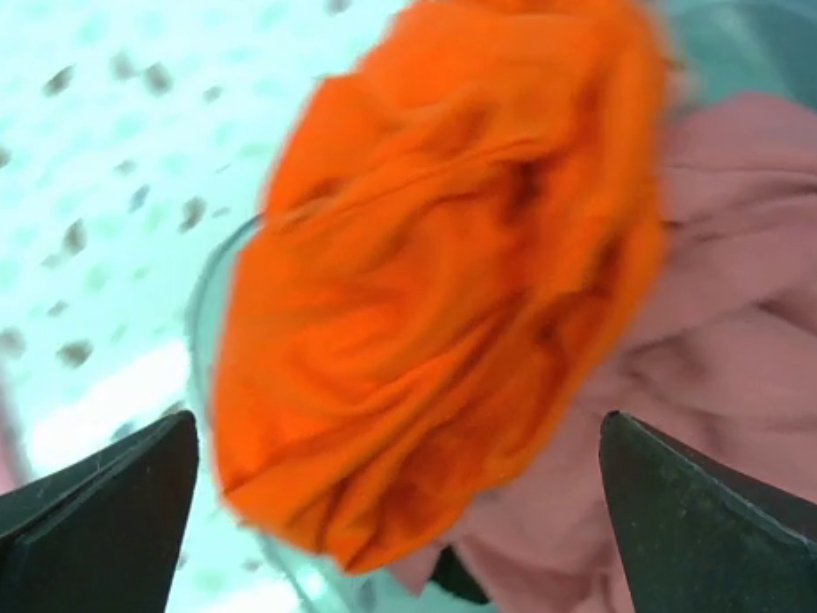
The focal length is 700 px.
Quick check: is the pale teal round basket at <787, 7> within 50 centimeters of the fingertips on the gripper, as the crow flies? Yes or no? yes
If the bright orange-red cloth t-shirt at <443, 247> were pushed to the pale teal round basket at <787, 7>, would it move closer to the viewer or farther from the viewer? farther
Looking at this shot, are the fingertips on the right side of the darker salmon-pink cloth t-shirt at <780, 318>? Yes or no? no
Keeping the darker salmon-pink cloth t-shirt at <780, 318> where it is, which way must the bright orange-red cloth t-shirt at <443, 247> be moved to reach it, right or left? right
is the darker salmon-pink cloth t-shirt at <780, 318> down or up from the pale teal round basket at <787, 7> in the frame down
Tell me whether the bright orange-red cloth t-shirt at <443, 247> needs to go down or up in the image to reach the pale teal round basket at <787, 7>. up
Does forward motion of 5.8 centimeters put the gripper's fingertips on the near side of the point level with the darker salmon-pink cloth t-shirt at <780, 318>? Yes or no? yes
